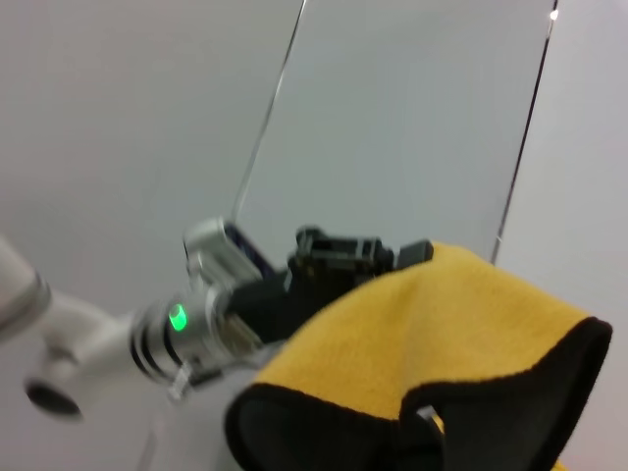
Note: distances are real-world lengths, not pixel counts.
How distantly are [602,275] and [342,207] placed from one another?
36.5cm

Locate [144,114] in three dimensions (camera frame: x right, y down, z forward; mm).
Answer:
(-245, -171, 831)

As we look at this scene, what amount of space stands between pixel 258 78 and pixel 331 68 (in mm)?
114

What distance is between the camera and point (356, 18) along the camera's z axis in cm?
93.8

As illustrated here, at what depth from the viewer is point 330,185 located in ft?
2.951

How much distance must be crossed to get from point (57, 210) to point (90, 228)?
0.152ft

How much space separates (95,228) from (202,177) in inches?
6.26

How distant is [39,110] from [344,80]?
0.434 metres

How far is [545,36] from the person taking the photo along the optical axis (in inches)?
39.11

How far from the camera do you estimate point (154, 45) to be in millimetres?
849

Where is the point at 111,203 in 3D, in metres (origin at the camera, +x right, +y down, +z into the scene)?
(-0.282, -0.045, 0.804)

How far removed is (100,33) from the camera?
825mm

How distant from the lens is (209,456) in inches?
31.56

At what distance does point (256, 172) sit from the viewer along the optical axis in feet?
2.860

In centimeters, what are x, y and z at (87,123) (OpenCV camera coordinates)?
(-31.3, -15.3, 80.5)

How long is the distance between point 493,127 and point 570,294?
31.5cm

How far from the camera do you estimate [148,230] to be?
2.676 ft

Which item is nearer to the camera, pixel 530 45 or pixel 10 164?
pixel 10 164

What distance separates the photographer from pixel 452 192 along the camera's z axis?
93.2cm
